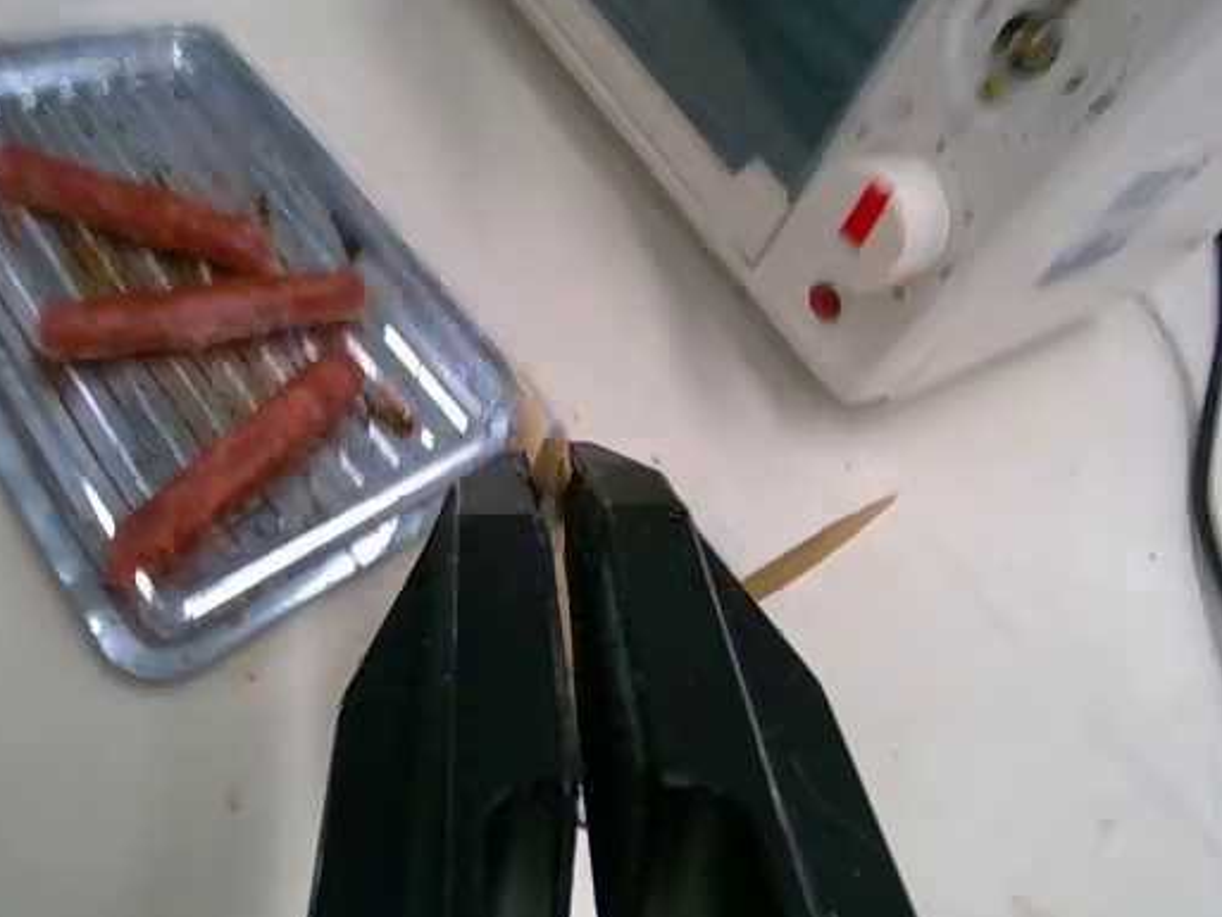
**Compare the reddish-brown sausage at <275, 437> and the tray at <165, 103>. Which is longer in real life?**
The tray.

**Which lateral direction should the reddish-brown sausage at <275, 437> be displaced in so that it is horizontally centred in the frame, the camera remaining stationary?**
Right.

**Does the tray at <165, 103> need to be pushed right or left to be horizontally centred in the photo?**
Right.

